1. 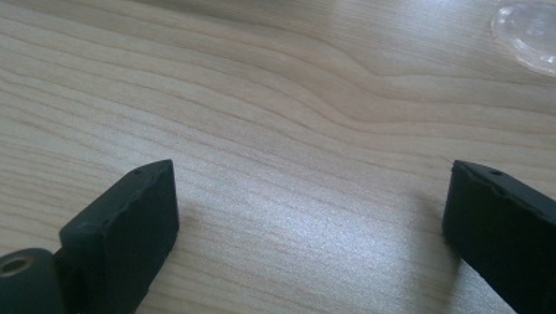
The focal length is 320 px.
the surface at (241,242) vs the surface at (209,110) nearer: surface at (241,242)
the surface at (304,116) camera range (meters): 0.121
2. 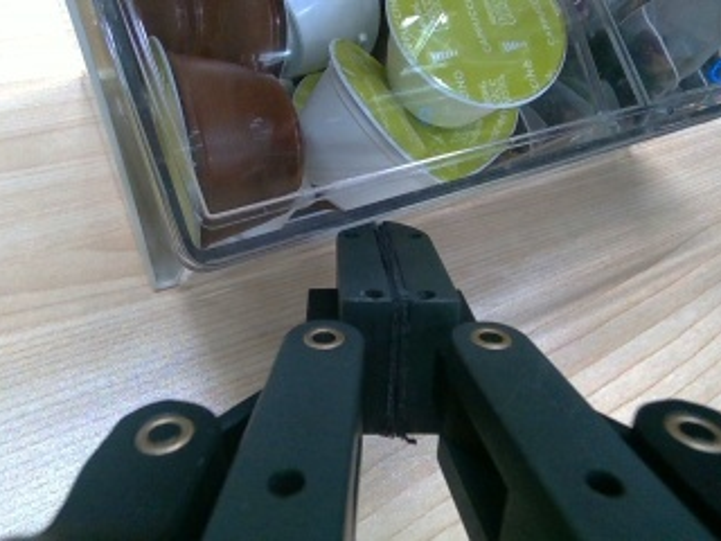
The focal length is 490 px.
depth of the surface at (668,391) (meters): 0.195
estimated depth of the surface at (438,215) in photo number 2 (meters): 0.221
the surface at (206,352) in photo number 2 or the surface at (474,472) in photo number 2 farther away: surface at (206,352) in photo number 2
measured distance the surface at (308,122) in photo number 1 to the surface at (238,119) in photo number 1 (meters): 0.027
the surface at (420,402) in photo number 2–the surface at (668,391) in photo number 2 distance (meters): 0.154
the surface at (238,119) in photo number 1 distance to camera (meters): 0.121
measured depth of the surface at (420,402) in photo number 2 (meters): 0.090
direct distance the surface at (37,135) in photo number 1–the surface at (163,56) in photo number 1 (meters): 0.057
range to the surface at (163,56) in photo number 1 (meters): 0.137
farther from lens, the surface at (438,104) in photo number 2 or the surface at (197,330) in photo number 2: surface at (197,330) in photo number 2
